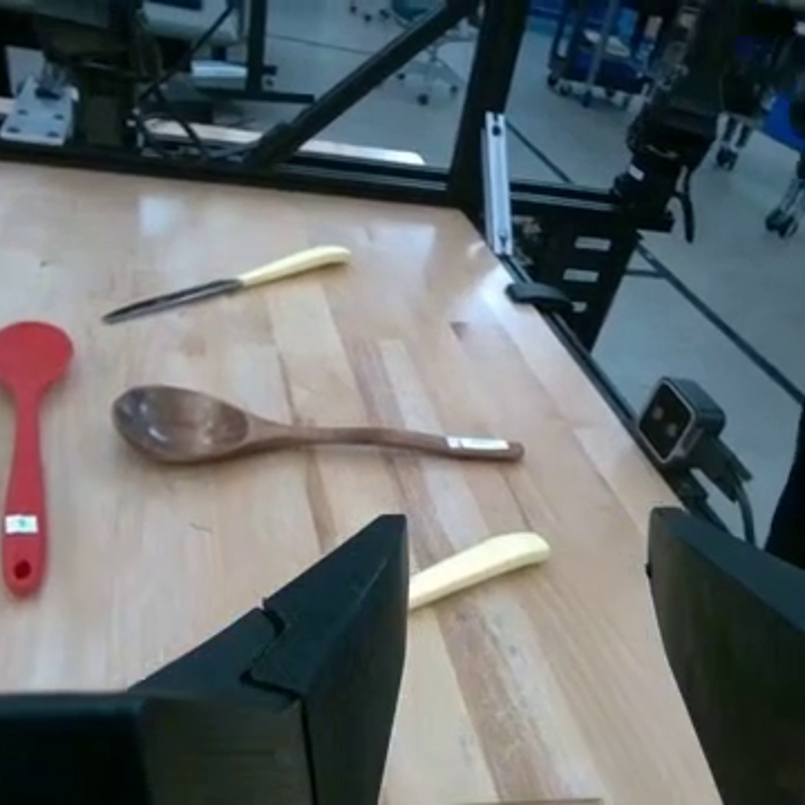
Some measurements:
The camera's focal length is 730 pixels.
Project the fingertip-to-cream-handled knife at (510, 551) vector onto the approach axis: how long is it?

~22.1 centimeters

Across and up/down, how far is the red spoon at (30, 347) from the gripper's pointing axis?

left: 25.5 centimeters, then down: 5.2 centimeters

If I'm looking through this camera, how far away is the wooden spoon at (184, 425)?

~38.3 centimeters

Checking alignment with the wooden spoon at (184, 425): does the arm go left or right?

left

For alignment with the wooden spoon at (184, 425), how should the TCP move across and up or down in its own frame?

left: 15.5 centimeters, then down: 8.3 centimeters

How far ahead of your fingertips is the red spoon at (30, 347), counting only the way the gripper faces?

~30.3 centimeters

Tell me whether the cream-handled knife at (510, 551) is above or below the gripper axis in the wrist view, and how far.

down: 13.5 centimeters

